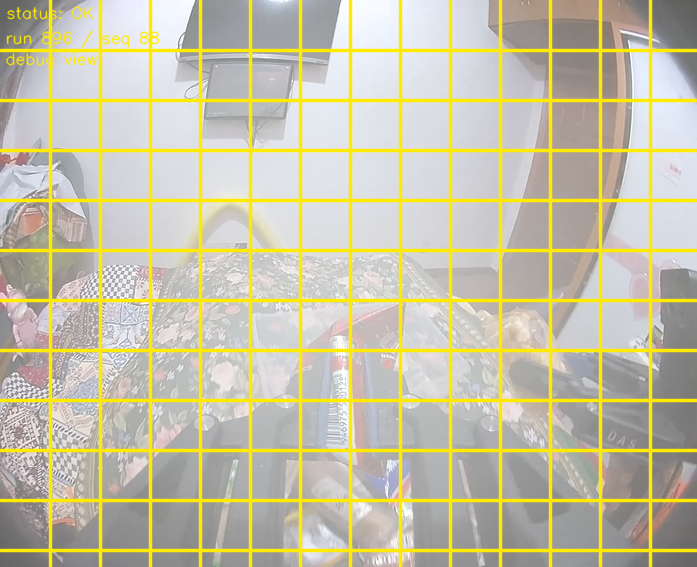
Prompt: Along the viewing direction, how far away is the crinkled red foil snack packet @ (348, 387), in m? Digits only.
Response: 0.093

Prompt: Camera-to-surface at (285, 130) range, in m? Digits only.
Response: 1.164

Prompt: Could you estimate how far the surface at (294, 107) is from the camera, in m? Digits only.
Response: 1.110

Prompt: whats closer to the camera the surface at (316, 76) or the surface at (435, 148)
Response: surface at (316, 76)

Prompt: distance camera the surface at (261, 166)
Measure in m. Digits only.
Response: 1.224

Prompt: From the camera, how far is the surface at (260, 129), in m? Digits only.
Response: 1.119

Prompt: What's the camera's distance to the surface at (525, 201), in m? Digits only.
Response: 1.806

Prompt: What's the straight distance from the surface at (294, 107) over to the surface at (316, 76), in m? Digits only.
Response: 0.204

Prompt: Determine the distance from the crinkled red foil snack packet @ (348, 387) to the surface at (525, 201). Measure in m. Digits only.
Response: 2.360

